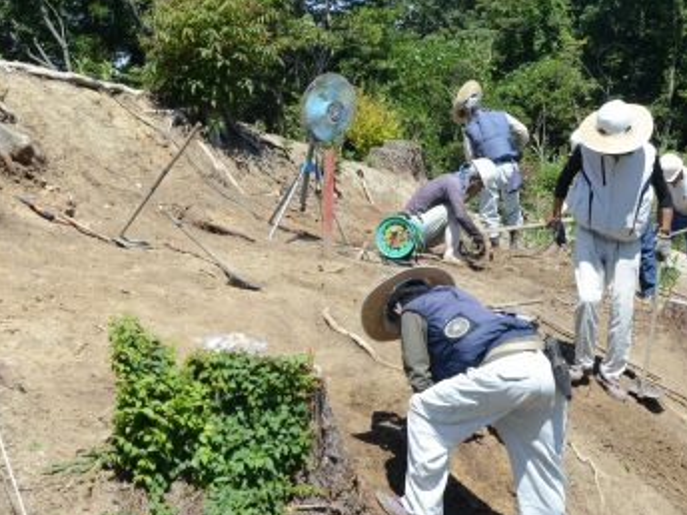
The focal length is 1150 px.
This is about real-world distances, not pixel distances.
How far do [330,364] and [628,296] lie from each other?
6.26 ft

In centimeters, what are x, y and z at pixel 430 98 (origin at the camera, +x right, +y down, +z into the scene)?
(195, -357, 2566)

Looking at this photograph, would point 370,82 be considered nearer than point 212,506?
No

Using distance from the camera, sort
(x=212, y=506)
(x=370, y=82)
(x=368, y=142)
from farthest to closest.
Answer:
(x=370, y=82)
(x=368, y=142)
(x=212, y=506)

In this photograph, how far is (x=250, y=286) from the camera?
8.47 meters

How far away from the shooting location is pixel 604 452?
6.90 meters

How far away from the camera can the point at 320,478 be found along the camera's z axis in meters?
5.12

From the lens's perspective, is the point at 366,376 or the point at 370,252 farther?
the point at 370,252

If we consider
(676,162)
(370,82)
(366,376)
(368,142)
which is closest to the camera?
(366,376)

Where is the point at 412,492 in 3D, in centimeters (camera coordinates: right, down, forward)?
(32, 107, 529)

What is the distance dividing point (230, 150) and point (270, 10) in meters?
1.92

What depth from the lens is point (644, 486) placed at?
6773 mm

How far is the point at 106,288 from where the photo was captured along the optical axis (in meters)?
7.83

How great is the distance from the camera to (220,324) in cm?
735

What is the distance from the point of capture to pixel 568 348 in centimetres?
809

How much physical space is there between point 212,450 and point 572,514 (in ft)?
7.34

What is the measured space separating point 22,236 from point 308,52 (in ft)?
49.8

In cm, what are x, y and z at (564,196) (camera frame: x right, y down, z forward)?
(147, -41, 759)

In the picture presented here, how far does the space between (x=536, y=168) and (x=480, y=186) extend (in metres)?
12.7

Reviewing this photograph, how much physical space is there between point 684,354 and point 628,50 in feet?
85.0

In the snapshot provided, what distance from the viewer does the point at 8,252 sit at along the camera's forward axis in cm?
864

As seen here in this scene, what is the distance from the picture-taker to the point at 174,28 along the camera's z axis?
13.7 metres

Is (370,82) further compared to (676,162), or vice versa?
(370,82)
